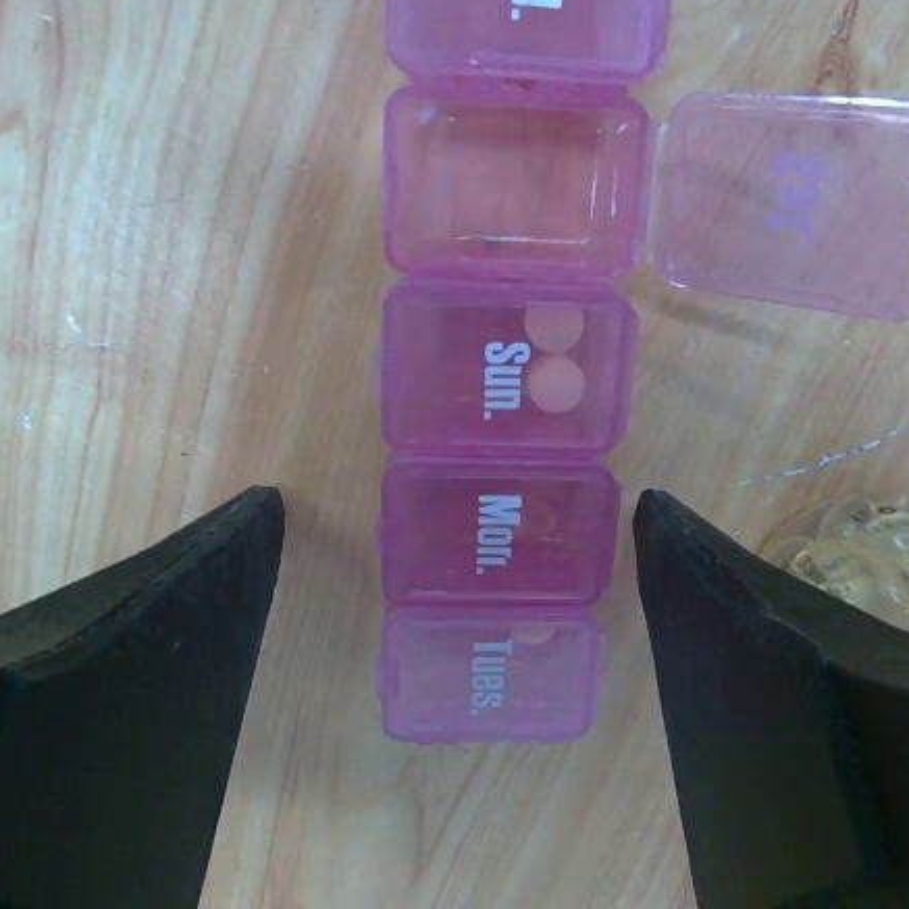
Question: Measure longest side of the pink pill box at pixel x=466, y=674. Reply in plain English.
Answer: I make the pink pill box at pixel x=466, y=674 about 4.0cm.

